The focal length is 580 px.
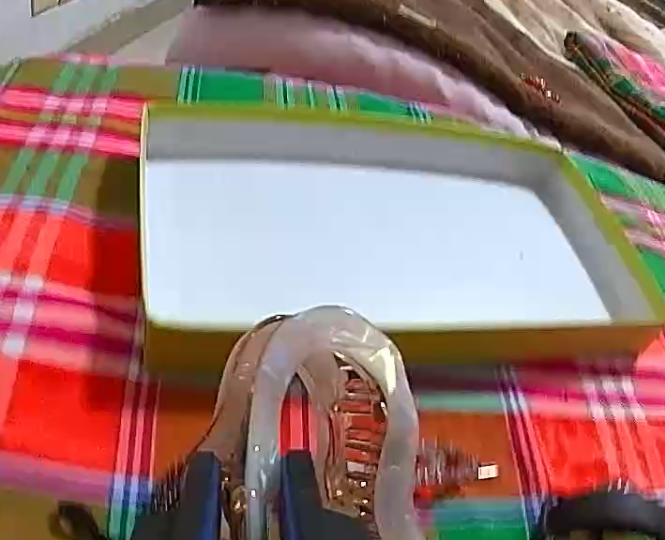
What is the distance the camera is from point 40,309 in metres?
0.22

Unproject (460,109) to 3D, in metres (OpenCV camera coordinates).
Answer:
(0.128, -0.157, 0.541)

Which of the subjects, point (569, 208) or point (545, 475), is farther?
point (569, 208)

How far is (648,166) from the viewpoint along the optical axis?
57.1 cm

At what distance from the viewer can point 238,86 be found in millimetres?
376

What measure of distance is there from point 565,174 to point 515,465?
0.22m

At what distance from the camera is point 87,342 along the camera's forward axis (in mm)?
216

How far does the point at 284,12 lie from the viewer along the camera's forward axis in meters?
0.53

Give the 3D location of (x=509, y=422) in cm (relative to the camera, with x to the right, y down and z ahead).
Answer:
(8.3, 6.7, 25.0)

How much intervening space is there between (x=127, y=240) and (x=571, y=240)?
274 millimetres

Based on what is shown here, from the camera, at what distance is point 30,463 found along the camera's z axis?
0.17 metres

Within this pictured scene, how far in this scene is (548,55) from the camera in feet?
2.36

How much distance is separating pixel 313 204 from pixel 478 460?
0.16m

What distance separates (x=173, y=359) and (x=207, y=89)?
0.22 m

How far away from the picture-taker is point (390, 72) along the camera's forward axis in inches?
20.85

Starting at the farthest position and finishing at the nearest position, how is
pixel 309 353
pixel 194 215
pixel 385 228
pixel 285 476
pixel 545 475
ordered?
pixel 385 228
pixel 194 215
pixel 545 475
pixel 309 353
pixel 285 476

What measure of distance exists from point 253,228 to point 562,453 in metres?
0.19

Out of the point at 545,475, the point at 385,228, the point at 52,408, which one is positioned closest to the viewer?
the point at 52,408

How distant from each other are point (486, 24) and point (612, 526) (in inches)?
24.03

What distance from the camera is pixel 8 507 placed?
6.38 inches

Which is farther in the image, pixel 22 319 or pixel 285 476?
pixel 22 319

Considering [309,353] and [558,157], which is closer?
[309,353]

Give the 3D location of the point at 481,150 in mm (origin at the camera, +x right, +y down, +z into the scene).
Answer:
(101, -80, 372)
